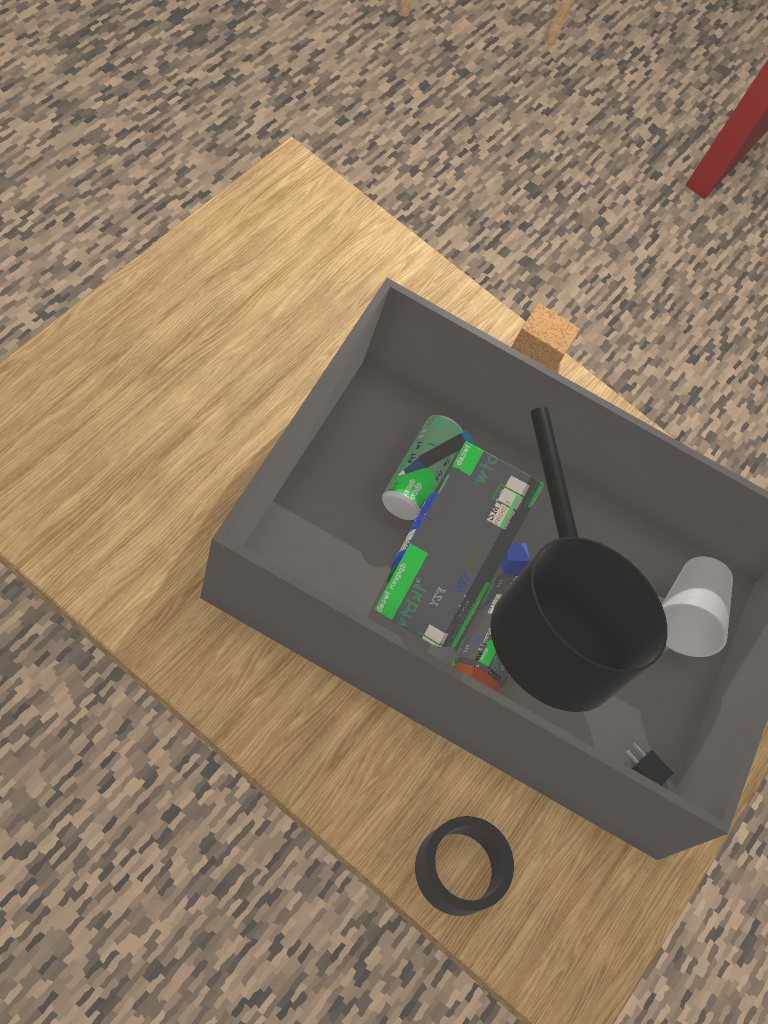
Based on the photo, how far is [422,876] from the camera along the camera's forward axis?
1.234 m

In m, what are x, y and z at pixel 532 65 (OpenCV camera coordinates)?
(0.370, -1.113, 2.910)

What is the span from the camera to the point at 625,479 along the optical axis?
1.458 m

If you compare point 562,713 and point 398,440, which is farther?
point 398,440

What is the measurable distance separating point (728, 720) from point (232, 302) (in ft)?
2.633

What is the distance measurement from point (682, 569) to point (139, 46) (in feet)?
6.267

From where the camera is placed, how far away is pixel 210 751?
79.64 inches

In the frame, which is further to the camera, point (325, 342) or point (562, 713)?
point (325, 342)

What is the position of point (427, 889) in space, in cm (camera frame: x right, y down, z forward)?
(4.6, 39.8, 123.1)

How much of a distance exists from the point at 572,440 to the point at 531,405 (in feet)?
0.228

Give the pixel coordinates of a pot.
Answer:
(577, 608)

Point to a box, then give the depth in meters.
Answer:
(458, 546), 1.206 meters

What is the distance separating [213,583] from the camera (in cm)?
128.6

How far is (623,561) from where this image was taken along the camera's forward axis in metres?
1.313

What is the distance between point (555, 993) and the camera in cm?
123.9

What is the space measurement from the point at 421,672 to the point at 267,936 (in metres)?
0.909

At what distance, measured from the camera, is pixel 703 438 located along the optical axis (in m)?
2.533

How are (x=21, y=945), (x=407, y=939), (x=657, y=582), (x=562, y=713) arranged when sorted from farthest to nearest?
1. (x=407, y=939)
2. (x=21, y=945)
3. (x=657, y=582)
4. (x=562, y=713)

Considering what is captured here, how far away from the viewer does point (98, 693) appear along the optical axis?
6.641 feet
